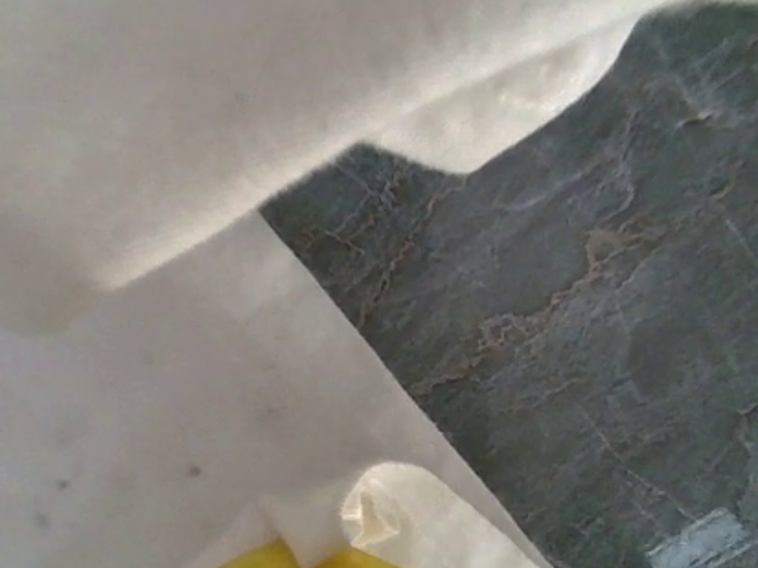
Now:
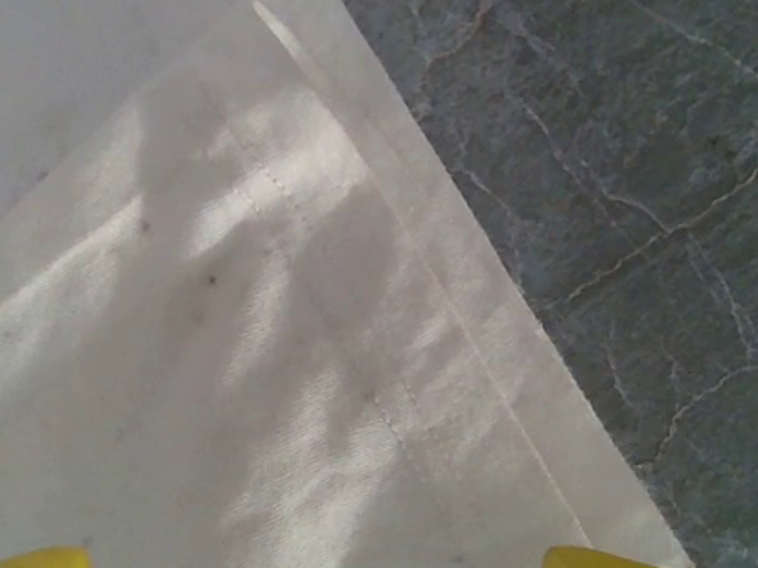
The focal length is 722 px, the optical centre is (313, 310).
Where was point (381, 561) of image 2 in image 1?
out of view
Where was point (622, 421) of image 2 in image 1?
out of view
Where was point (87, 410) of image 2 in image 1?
out of view
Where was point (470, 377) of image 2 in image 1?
out of view
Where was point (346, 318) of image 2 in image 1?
out of view
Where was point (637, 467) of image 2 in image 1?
out of view
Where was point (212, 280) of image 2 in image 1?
out of view
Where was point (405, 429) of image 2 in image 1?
out of view
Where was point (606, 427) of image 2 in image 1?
out of view
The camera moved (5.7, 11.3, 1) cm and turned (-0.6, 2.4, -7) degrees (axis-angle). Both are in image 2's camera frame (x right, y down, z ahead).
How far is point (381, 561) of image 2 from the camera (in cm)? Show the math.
Same point in image 1: out of view, so can't triangulate
Depth: about 13.6 cm
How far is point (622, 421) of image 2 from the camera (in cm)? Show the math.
Same point in image 1: out of view, so can't triangulate
Depth: about 13.3 cm
